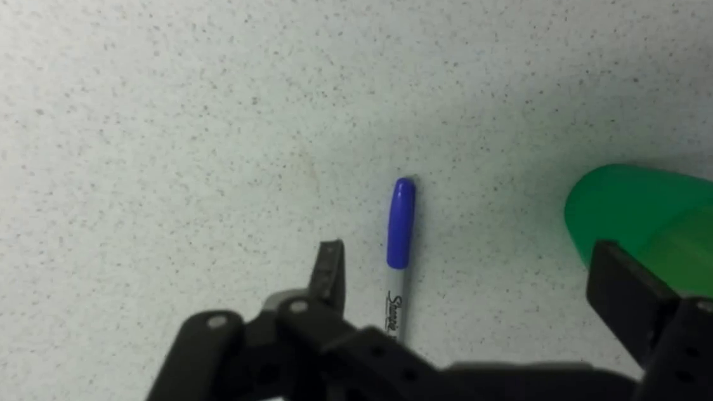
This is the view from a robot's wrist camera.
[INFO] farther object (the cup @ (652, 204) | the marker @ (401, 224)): the marker
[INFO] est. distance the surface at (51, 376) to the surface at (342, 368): 28 cm
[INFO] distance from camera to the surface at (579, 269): 28 cm
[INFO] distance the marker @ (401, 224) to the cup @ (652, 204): 12 cm
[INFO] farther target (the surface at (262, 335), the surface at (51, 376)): the surface at (51, 376)
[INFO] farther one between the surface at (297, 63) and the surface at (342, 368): the surface at (297, 63)
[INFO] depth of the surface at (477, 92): 24 cm
